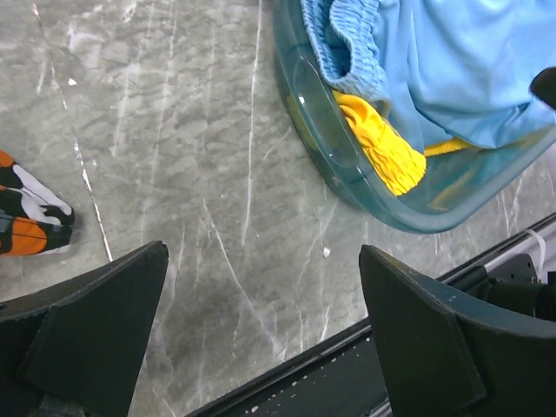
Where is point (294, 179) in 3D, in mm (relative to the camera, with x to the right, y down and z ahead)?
(17, -29, 312)

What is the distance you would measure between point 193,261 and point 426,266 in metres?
0.252

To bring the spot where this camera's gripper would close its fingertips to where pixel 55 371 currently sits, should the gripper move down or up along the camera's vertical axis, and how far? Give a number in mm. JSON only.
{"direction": "down", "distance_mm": 18}

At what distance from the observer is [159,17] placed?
279 mm

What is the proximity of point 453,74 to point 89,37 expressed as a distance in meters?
0.314

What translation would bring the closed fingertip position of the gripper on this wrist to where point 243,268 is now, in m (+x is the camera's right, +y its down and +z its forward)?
(-0.021, 0.029, 0.129)

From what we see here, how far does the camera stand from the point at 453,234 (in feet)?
1.295

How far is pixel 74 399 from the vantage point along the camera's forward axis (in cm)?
8.3

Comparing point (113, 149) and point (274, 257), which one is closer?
point (113, 149)

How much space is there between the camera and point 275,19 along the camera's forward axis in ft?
0.794

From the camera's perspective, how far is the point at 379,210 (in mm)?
248

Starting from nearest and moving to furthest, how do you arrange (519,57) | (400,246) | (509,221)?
(400,246) < (519,57) < (509,221)

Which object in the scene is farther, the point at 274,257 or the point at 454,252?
the point at 454,252

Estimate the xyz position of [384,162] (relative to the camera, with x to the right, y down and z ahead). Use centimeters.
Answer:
(7.7, -3.5, 24.2)

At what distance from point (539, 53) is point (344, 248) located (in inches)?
13.20

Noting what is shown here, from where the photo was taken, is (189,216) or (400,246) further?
(400,246)

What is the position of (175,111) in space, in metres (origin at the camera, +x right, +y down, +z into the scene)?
(-0.081, -0.080, 0.273)

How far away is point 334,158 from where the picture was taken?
9.70 inches

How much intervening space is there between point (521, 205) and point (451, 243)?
0.162 meters

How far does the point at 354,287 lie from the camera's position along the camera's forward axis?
1.061 feet

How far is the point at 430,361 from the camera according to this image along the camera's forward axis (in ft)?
0.265

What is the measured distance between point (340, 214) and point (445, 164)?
159 mm

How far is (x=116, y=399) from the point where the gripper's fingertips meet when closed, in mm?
75

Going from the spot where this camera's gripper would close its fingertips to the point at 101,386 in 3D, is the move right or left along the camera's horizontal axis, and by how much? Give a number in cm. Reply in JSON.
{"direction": "left", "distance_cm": 4.4}

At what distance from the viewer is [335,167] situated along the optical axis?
25.0 centimetres

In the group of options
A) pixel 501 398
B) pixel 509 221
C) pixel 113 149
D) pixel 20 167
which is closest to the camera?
pixel 501 398

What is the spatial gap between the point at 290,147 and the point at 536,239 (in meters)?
0.386
